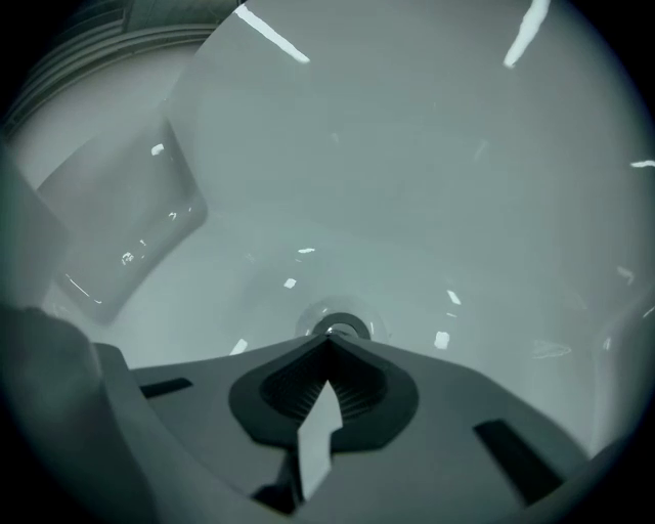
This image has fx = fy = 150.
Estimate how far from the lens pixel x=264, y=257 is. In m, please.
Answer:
0.32 m.
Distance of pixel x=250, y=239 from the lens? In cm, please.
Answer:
Around 32 cm.
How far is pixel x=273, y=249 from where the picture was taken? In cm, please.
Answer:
The depth is 32 cm.
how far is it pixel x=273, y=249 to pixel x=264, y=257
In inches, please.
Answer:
1 in
